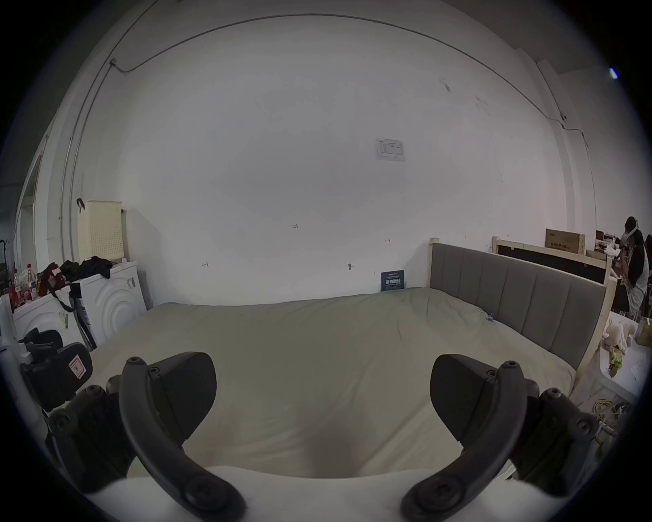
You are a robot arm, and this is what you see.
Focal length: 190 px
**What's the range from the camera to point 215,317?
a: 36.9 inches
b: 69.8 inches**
a

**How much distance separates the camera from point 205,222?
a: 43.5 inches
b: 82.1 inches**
a

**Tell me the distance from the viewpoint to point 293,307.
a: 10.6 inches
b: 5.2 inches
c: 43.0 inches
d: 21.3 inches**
c

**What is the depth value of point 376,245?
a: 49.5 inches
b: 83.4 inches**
a

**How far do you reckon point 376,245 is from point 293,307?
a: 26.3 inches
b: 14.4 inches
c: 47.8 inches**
a

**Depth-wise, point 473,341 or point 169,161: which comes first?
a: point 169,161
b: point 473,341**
b

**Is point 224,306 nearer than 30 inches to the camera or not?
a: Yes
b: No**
b

